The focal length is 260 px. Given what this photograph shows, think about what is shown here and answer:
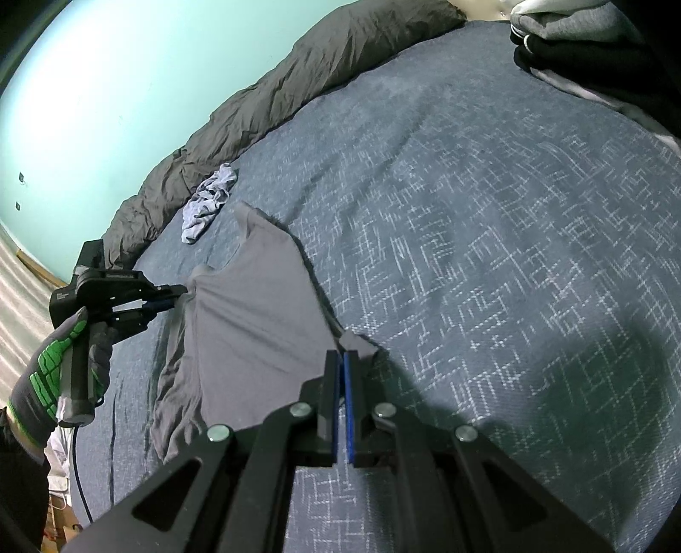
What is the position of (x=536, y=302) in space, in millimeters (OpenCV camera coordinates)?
(91, 4, 98)

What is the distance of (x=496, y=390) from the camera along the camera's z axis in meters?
0.092

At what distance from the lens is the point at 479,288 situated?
0.121m

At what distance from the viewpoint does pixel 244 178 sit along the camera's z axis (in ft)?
1.712

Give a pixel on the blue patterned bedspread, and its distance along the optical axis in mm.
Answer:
(489, 238), 131 mm

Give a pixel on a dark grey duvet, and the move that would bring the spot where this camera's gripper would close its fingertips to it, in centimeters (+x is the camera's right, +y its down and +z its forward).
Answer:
[272, 98], offset (-20.3, -61.3, 47.3)

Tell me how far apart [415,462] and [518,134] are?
0.772 ft

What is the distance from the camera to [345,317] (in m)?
0.163

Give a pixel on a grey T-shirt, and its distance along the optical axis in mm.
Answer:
[251,306], 210 mm

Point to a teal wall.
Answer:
(106,85)

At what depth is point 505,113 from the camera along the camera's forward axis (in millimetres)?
172

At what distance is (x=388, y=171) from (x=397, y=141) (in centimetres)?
5.7

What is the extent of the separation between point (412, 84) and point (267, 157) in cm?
34.3

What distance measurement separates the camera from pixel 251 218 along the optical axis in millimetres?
259

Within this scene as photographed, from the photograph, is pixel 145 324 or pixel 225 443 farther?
pixel 145 324

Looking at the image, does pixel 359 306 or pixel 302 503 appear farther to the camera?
pixel 359 306

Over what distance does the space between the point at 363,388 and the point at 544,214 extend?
0.135m

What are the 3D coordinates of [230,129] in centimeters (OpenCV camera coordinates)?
(-35.7, -53.0, 67.3)

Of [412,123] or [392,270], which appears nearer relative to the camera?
[392,270]

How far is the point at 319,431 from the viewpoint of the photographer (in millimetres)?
72

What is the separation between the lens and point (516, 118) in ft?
0.523
